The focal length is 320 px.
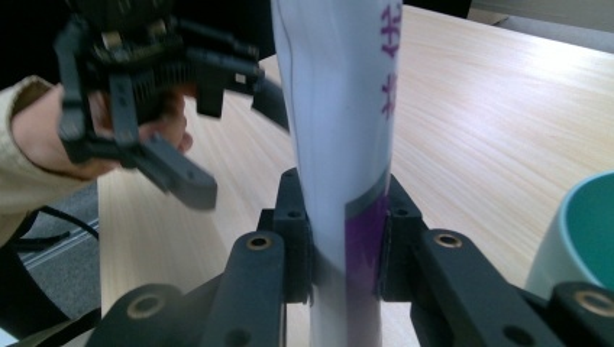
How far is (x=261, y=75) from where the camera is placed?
7.87 inches

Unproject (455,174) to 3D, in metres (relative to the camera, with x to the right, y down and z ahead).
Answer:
(0.137, 0.000, 0.287)

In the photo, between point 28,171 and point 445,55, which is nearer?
point 28,171

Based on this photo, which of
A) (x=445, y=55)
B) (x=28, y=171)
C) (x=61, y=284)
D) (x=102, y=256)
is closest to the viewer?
(x=28, y=171)

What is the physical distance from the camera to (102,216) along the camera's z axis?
1.109ft

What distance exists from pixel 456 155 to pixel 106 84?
290mm

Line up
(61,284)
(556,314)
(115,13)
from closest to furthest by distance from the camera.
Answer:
(556,314), (115,13), (61,284)

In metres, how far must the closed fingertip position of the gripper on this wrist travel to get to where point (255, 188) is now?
0.22

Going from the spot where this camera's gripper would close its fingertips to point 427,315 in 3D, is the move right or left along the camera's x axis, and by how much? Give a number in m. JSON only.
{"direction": "right", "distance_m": 0.018}

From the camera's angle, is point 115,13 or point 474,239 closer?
point 115,13

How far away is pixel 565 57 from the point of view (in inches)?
15.27

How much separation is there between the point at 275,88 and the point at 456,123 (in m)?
0.23

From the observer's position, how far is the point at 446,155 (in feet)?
1.01

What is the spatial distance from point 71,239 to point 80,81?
1.47m

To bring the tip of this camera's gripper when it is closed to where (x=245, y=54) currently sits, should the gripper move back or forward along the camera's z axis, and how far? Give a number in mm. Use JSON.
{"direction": "forward", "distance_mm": 95}

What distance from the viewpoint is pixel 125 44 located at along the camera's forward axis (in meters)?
0.17

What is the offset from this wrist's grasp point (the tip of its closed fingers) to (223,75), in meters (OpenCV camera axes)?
(-0.060, -0.069, 0.082)

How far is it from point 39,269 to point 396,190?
1.59m

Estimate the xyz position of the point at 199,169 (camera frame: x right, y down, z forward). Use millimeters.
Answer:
(-47, -2, 140)

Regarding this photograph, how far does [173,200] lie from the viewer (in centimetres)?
33.5

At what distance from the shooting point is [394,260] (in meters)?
0.08

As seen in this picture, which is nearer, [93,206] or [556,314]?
[556,314]

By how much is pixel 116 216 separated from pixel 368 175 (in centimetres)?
34.5

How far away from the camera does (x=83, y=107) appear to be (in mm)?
149

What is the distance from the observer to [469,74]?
40.3 cm

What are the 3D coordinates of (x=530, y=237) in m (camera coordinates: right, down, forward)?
(0.166, 0.047, 0.229)

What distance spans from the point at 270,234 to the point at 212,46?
16.9cm
